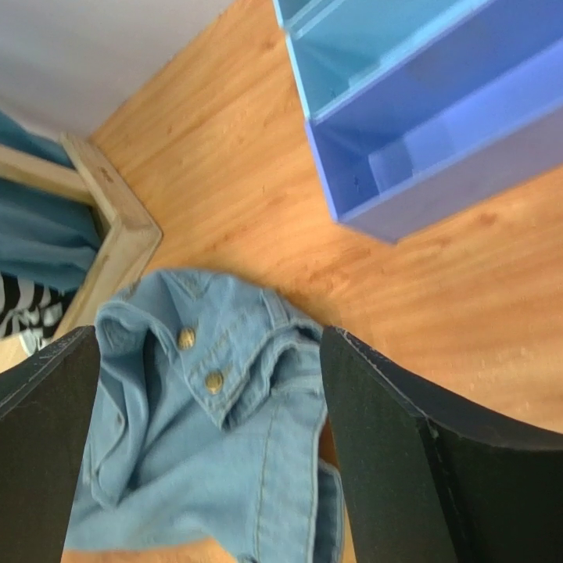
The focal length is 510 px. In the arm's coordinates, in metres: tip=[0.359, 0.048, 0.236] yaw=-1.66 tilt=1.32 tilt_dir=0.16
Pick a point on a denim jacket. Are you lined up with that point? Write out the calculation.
Denim jacket: pixel (203, 467)
Going straight down, the gripper lands at: (478, 393)
Offset right in the picture ≈ -0.197 m
Offset up in the picture ≈ -0.042 m
Picture right, in the arm's axes = (cos(yaw), sin(yaw)) = (cos(-1.66), sin(-1.66)) = (-0.089, -0.996)
Picture up, in the arm's axes = (-sin(yaw), cos(yaw)) = (0.996, -0.089)
Move = offset right × picture right + offset up × picture up = -0.197 × (-0.089, -0.996) + (-0.042) × (0.996, -0.089) = (-0.024, 0.200) m
Target = tip + move = (0.359, 0.048) + (-0.024, 0.200) = (0.335, 0.248) m
Distance to move = √((-0.024)² + 0.200²) = 0.201 m
Lined up (within 0.02 m)? 0.201 ≥ 0.02, so no
